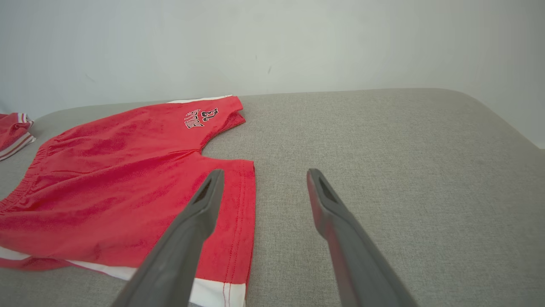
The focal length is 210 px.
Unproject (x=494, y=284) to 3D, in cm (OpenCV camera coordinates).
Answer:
(18.2, 10.8, 15.7)

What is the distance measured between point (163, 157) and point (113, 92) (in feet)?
1.786

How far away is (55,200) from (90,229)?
72 millimetres

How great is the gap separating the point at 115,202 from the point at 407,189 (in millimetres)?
331

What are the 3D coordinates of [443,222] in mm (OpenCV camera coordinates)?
(167, 69, 198)

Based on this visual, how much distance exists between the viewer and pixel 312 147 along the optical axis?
11.21 inches

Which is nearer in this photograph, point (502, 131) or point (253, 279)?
point (253, 279)

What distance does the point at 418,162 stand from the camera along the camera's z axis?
0.254 meters

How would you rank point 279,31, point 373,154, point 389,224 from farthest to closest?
point 279,31 → point 373,154 → point 389,224

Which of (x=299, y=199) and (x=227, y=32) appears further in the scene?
(x=227, y=32)

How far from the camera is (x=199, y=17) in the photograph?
49.0 cm

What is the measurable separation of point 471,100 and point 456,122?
12.3 centimetres

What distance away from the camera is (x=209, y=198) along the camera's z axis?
8.9cm

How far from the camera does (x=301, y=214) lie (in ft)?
0.705

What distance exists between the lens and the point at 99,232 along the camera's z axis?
20.8 centimetres

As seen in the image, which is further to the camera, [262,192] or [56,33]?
[56,33]

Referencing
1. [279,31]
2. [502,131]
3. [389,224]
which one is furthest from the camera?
[279,31]

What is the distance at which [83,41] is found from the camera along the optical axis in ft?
1.798

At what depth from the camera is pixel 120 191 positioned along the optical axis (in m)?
0.249

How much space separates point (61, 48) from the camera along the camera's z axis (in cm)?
56.4

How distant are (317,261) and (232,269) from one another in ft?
0.244

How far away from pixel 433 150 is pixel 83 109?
69.3 centimetres

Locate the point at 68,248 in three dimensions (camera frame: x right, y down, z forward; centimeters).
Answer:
(-19.4, 9.2, 19.0)
